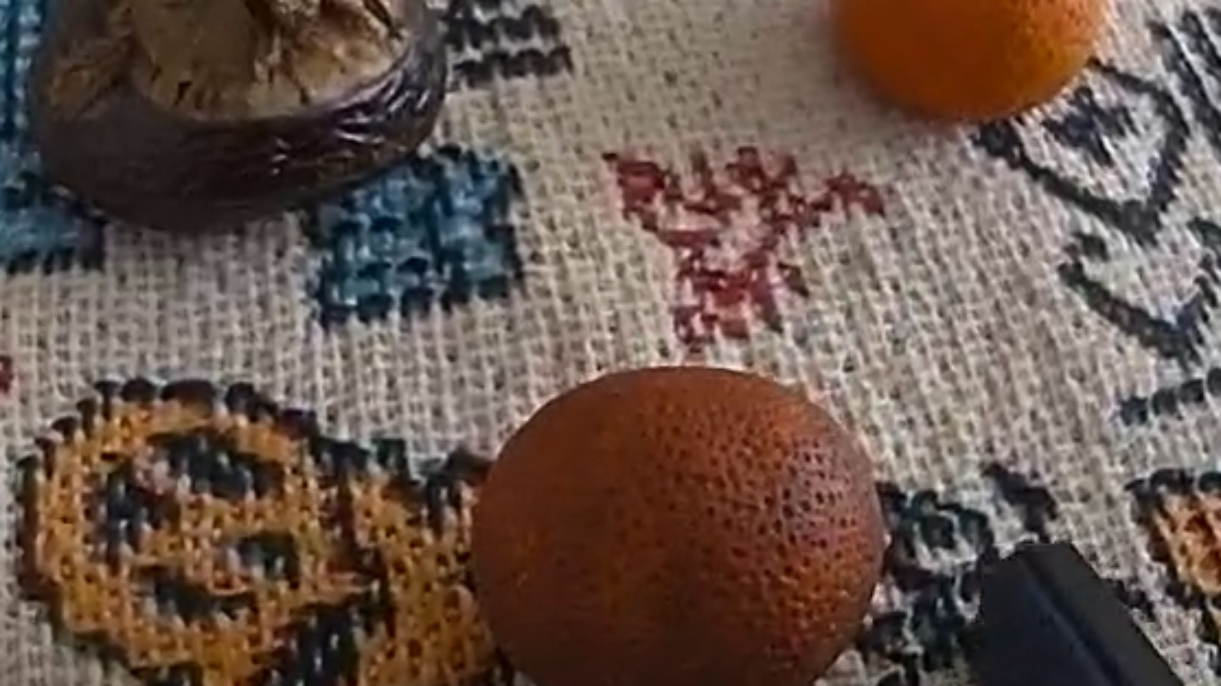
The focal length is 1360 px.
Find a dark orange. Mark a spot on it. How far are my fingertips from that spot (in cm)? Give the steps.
Where the fingertips would meet: at (437, 522), depth ≈ 13.1 cm
Dark orange: at (678, 544), depth ≈ 9.2 cm
Forward = object depth - fingertip depth = 9.2 - 13.1 = -3.9 cm
Right of the fingertips ≈ 1.7 cm
Down from the fingertips ≈ -0.8 cm
Distance = √(forward² + right² + down²) = √((-3.9)² + 1.7² + (-0.8)²) = 4.3 cm
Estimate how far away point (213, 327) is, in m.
0.133
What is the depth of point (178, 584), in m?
0.117
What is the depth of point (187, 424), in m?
0.127
